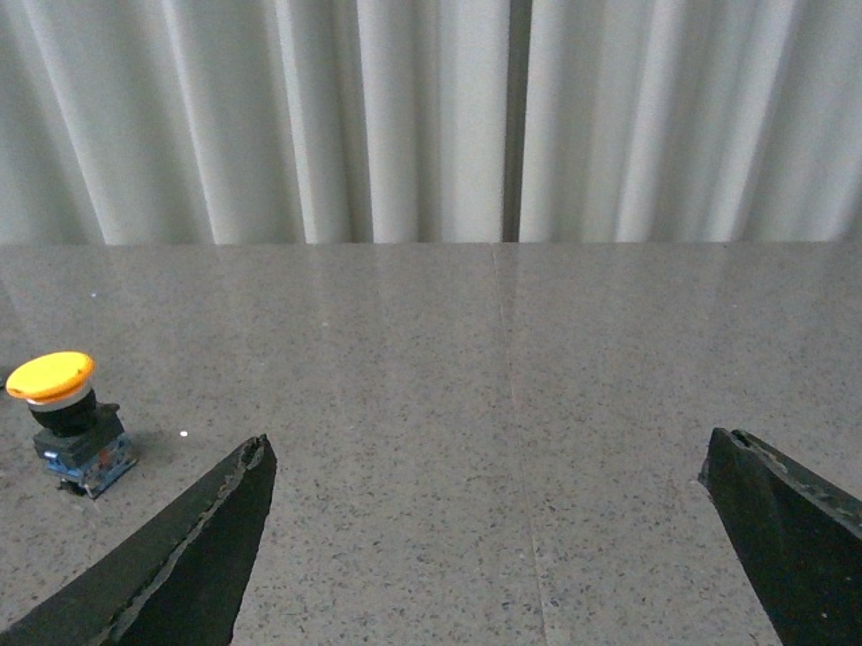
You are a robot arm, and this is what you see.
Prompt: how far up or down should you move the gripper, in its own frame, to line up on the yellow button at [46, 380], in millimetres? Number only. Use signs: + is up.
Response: -88

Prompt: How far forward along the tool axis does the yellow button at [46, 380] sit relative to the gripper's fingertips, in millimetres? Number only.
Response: 145

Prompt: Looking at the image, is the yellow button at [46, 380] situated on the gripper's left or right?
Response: left

